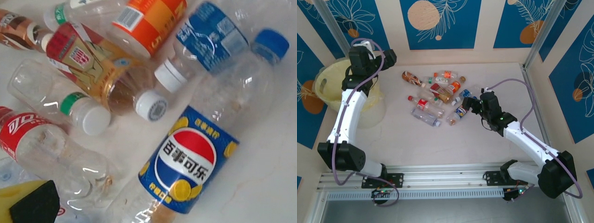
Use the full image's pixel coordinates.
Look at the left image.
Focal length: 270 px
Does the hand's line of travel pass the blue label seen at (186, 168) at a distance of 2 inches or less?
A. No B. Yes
A

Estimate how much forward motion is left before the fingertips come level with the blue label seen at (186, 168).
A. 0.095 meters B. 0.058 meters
A

